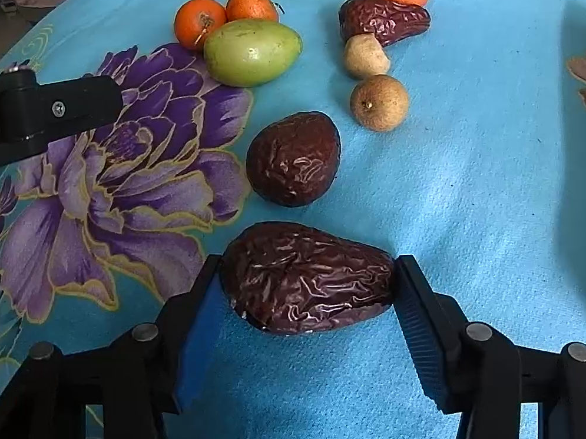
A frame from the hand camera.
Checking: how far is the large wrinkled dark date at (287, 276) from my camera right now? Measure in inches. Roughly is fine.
4 inches.
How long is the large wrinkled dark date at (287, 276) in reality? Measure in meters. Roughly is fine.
0.05 meters.
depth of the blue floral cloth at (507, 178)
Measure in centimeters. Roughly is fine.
13 centimeters.
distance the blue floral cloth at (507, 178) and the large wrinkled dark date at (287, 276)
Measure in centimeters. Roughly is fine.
10 centimeters.
